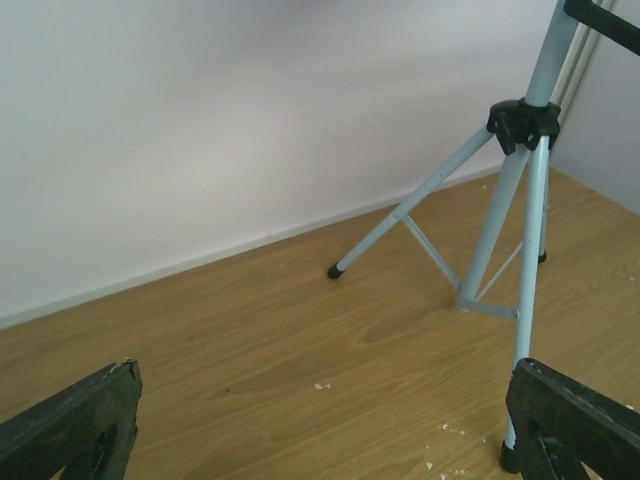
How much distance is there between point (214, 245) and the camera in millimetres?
623

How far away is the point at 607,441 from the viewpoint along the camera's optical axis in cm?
6.1

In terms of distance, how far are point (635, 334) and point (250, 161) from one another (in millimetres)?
556

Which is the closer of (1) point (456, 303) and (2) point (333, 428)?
(2) point (333, 428)

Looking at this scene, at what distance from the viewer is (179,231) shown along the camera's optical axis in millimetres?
580

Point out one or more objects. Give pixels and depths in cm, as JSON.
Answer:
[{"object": "tripod hub", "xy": [522, 123], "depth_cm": 32.2}]

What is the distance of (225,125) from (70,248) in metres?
0.264

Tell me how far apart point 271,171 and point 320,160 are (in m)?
0.082

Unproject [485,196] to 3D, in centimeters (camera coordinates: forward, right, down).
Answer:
(72.5, 31.0, -8.8)

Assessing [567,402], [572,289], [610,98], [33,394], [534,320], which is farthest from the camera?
[610,98]

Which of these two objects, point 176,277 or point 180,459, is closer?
point 180,459

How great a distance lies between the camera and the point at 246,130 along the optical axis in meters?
0.534

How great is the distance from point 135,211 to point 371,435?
0.408 m

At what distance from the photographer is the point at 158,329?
0.509 metres

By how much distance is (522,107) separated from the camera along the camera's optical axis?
0.324 meters

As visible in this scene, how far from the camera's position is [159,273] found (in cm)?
58.6

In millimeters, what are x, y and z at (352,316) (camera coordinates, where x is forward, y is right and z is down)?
(520, 45, 96)

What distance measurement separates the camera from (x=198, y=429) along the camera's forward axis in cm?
41.1
